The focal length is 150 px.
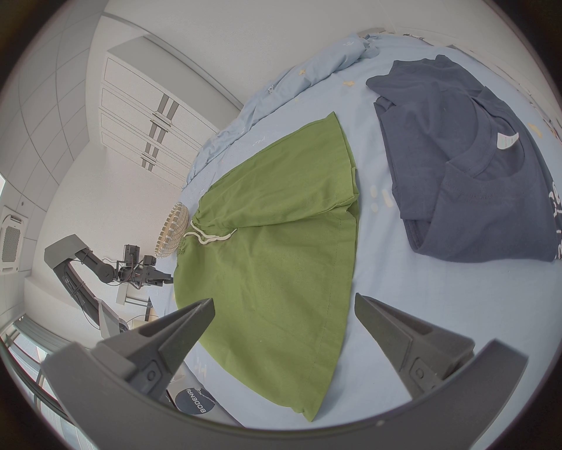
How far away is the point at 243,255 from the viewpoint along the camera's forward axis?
0.262 m

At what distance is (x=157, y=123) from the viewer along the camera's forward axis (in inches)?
43.88

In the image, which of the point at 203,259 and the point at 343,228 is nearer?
the point at 343,228

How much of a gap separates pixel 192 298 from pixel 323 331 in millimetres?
305

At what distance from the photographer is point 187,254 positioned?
37.5 centimetres

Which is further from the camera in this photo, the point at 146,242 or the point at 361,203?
the point at 146,242

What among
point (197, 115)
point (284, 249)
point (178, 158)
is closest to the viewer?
point (284, 249)

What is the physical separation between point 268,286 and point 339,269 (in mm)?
98

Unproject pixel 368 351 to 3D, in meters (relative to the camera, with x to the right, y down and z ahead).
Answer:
(0.079, 0.114, 0.101)

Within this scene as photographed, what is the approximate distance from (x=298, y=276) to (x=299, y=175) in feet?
0.529

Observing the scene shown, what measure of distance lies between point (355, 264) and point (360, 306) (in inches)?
2.77

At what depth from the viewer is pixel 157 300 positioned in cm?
55.8

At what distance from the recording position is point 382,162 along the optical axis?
168 millimetres

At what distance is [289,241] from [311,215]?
49mm

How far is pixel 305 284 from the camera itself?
0.171 m

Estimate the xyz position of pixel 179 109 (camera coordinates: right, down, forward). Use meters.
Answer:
(-0.917, -1.050, 1.006)

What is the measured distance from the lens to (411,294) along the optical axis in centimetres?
10.0

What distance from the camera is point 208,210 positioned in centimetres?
38.6

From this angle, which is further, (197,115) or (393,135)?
(197,115)

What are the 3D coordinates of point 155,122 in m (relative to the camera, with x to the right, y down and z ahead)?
(-1.294, -1.063, 1.106)

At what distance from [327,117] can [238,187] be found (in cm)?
25.4

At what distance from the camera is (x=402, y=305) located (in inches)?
3.98

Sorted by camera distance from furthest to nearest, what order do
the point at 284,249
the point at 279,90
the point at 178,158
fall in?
the point at 178,158 → the point at 279,90 → the point at 284,249
